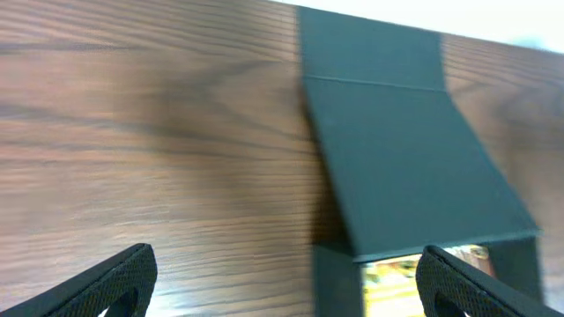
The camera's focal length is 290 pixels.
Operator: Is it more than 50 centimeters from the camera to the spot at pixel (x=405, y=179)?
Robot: No
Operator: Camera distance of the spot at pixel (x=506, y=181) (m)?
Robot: 0.285
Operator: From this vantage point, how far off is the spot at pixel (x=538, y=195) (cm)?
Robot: 39.9
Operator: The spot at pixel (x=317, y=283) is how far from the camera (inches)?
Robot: 10.1
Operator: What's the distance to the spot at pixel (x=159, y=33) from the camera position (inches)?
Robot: 9.6
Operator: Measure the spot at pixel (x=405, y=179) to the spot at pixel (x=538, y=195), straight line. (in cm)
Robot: 30.0
